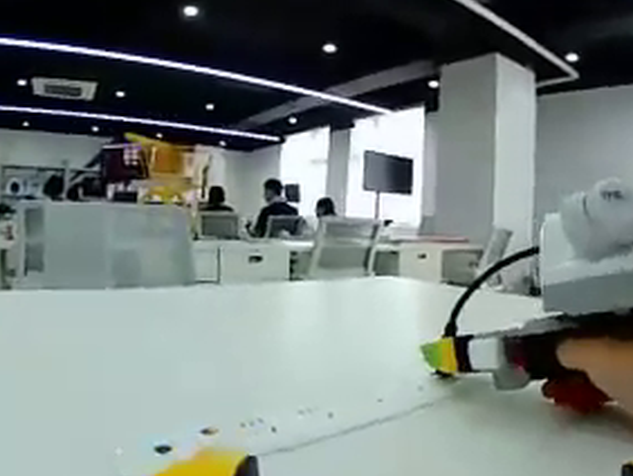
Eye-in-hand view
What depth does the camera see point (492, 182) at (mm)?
Maybe 4014 mm.
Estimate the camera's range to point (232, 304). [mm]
Somewhere near 745 mm.
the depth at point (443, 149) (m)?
It's 4.524 m away.
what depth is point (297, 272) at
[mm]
I'd say 2766 mm.
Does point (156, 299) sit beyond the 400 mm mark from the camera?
yes
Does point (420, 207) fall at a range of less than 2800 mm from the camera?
no
